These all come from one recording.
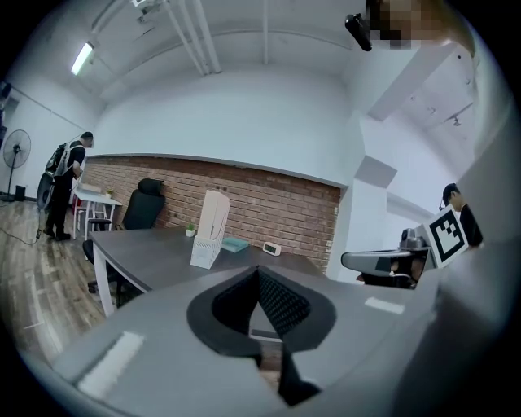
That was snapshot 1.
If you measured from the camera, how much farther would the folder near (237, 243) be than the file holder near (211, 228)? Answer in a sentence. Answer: Relative to the camera, the folder near (237, 243) is deeper than the file holder near (211, 228) by 375 mm.
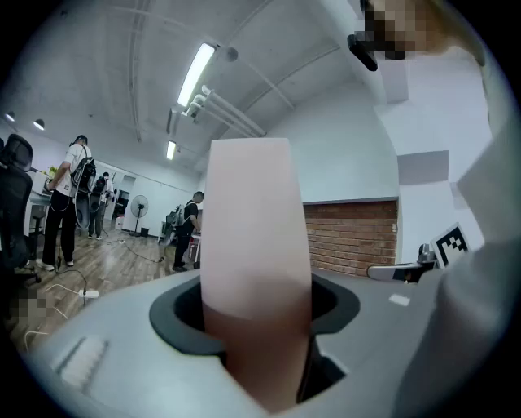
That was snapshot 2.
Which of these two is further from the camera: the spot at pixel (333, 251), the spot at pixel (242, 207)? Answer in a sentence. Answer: Of the spot at pixel (333, 251) and the spot at pixel (242, 207), the camera is farther from the spot at pixel (333, 251).
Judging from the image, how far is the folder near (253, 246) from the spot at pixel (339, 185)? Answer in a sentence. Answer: The direct distance between the folder near (253, 246) and the spot at pixel (339, 185) works out to 1176 mm.
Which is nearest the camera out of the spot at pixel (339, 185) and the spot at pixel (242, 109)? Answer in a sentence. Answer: Between the spot at pixel (339, 185) and the spot at pixel (242, 109), the one more in the foreground is the spot at pixel (339, 185).
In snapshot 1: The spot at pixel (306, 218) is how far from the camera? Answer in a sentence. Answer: Along the camera's viewing axis, the spot at pixel (306, 218) is 1049 mm out.
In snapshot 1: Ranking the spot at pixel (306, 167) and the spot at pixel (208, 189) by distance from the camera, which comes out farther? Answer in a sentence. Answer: When the spot at pixel (306, 167) and the spot at pixel (208, 189) are compared by camera distance, the farther is the spot at pixel (208, 189).
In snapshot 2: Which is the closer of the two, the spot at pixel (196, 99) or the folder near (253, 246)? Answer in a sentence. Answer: Between the spot at pixel (196, 99) and the folder near (253, 246), the one that comes first in depth is the folder near (253, 246).
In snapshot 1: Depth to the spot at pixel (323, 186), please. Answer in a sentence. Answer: The distance from the camera to the spot at pixel (323, 186) is 1072 mm.
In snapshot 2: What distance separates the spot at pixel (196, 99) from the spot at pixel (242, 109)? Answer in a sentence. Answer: The estimated distance from the spot at pixel (242, 109) to the spot at pixel (196, 99) is 892 mm.
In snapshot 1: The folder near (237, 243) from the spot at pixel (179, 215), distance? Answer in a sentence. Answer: The estimated distance from the spot at pixel (179, 215) to the folder near (237, 243) is 700 mm.
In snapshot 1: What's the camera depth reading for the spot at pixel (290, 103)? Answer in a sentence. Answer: The distance between the lens and the spot at pixel (290, 103) is 1038 mm.
